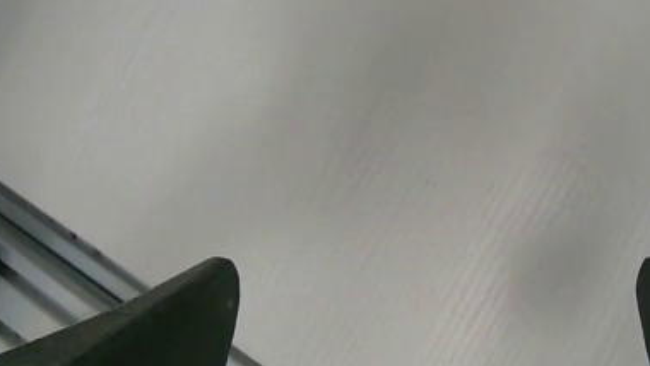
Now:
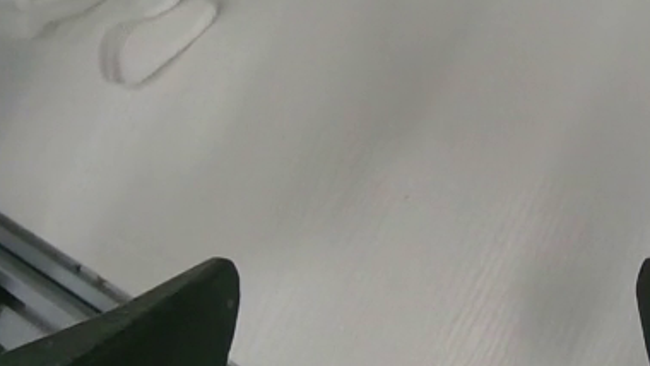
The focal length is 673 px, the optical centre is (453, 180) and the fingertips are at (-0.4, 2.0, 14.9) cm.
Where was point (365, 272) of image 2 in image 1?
[375, 256]
